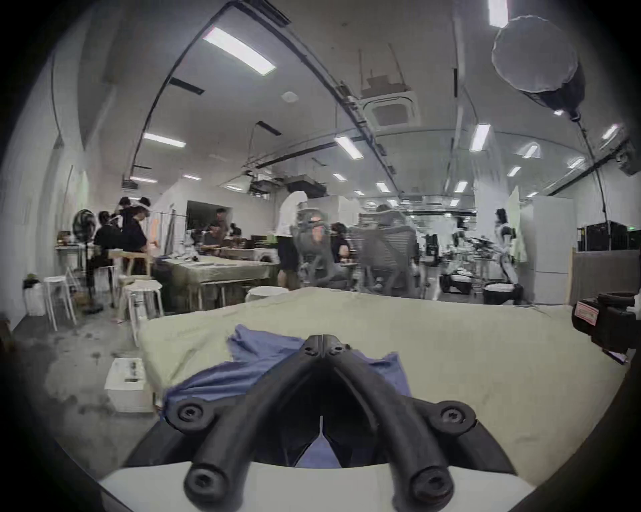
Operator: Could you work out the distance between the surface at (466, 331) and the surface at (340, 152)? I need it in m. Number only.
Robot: 6.92
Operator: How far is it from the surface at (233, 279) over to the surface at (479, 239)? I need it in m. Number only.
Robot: 3.40
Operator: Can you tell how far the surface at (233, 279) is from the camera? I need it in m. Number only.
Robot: 1.75
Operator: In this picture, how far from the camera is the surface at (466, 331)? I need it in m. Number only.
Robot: 0.53
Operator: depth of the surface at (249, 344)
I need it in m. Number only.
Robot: 0.45
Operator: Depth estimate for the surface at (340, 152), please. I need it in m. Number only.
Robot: 6.15
